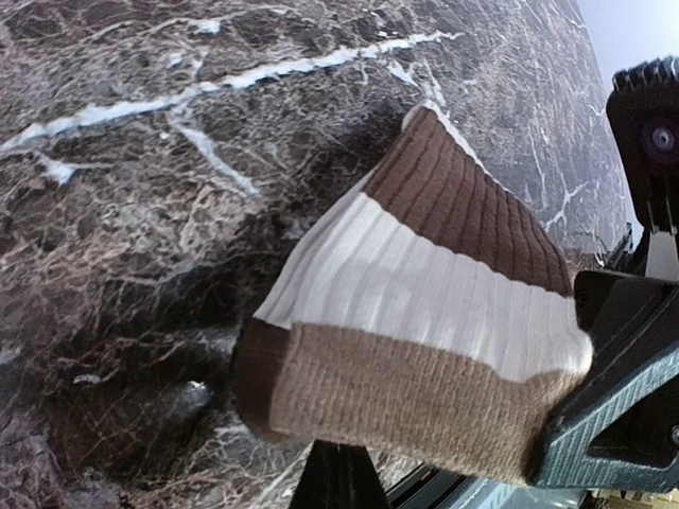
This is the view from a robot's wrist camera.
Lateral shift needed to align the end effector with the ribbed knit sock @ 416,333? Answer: right 0.7 in
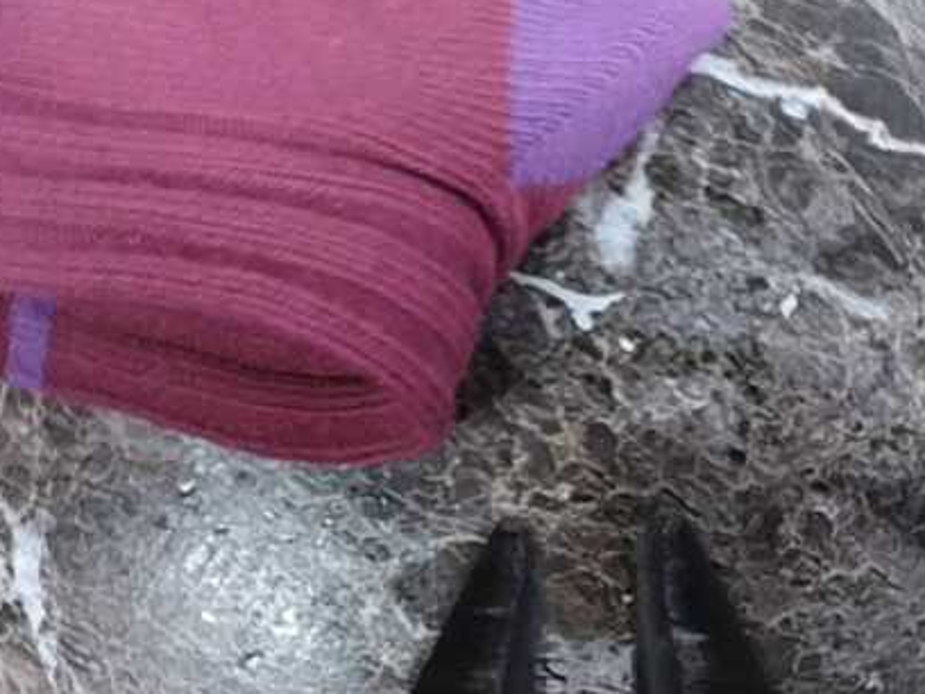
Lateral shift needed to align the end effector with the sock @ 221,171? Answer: left 1.8 in
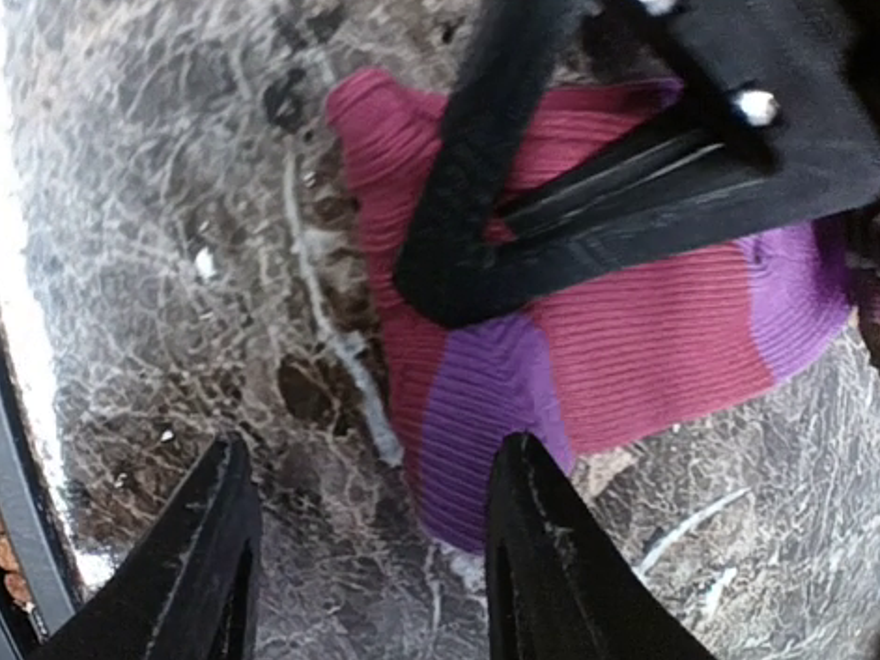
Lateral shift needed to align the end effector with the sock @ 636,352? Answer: right 2.2 in
